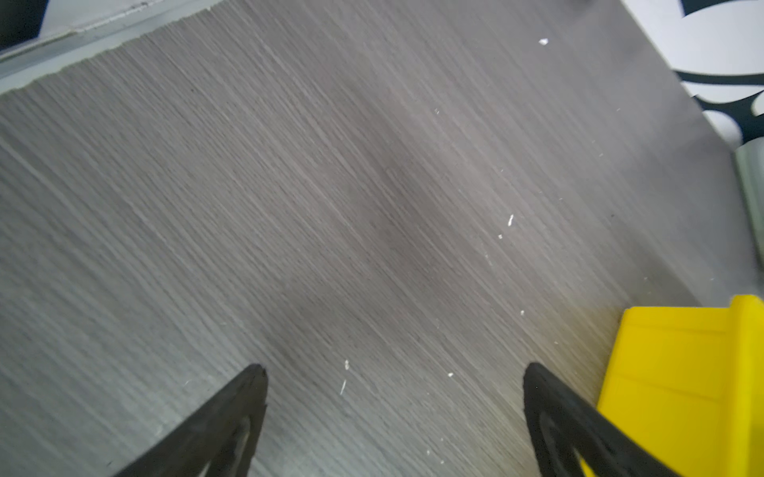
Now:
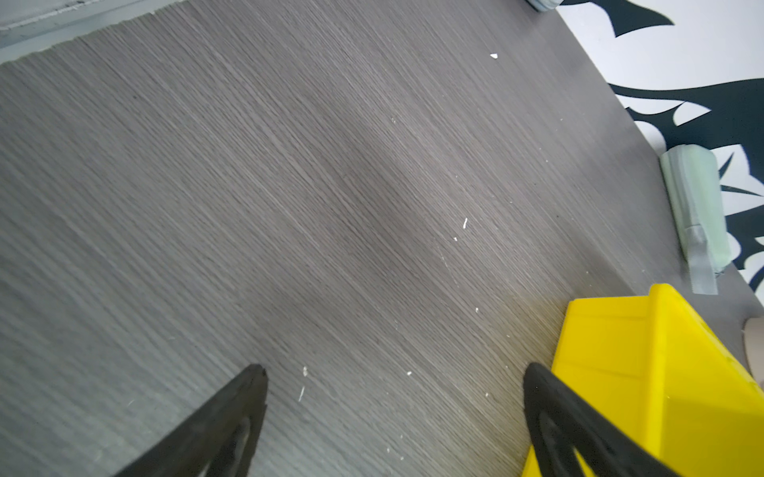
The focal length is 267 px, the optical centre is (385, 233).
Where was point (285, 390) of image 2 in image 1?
[327, 382]
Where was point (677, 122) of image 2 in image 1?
[757, 111]
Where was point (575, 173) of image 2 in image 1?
[633, 168]
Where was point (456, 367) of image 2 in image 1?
[500, 371]
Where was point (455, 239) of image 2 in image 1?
[500, 236]
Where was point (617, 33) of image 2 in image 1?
[686, 11]
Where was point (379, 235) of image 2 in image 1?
[421, 230]
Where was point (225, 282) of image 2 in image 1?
[272, 271]
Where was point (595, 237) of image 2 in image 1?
[655, 239]
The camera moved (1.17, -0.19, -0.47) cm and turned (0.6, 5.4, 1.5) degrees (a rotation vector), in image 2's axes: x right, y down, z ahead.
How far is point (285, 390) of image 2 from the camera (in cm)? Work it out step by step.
Match in image 1: (327, 382)
Lens distortion: small, but non-square pixels can throw off triangulation
Depth by eye ≈ 14.6 cm
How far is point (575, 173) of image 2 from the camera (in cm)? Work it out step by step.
Match in image 1: (633, 168)
Lens distortion: small
Corrected for the turn = (633, 168) rotated by (-0.6, -5.4, -1.5) degrees = (588, 170)
Parallax in x = 588 − 575 = 13 px
Pixels from centre = 588 − 385 = 203 px
Depth = (focal length × move right − pixels from centre × move ahead) ÷ parallax = (267 × 1.17 − 203 × (-0.47)) ÷ 13 = (312.39 − (-95.41)) ÷ 13 = 407.8 ÷ 13 = 31.4 cm
